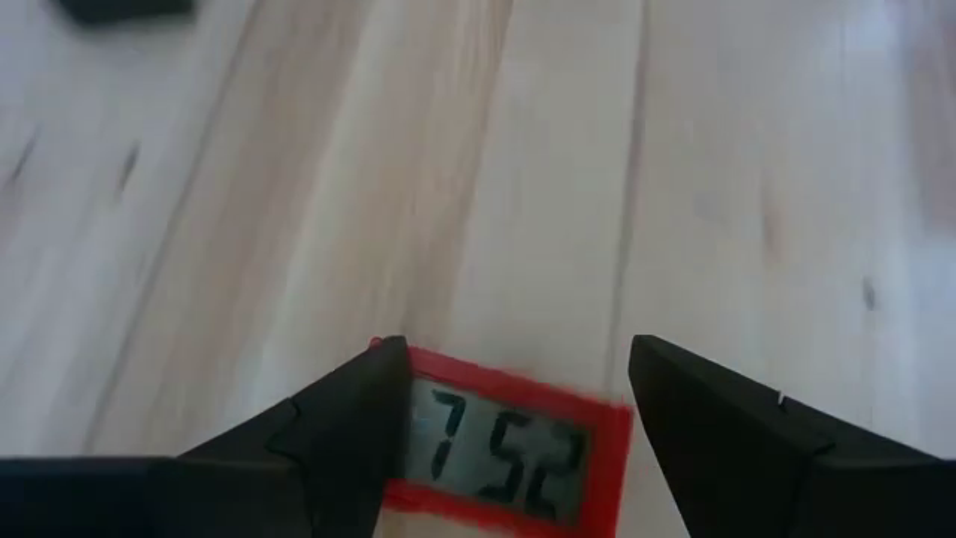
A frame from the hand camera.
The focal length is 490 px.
The distance separating the small red block located at (508, 452) from the fingertips is two centimetres.
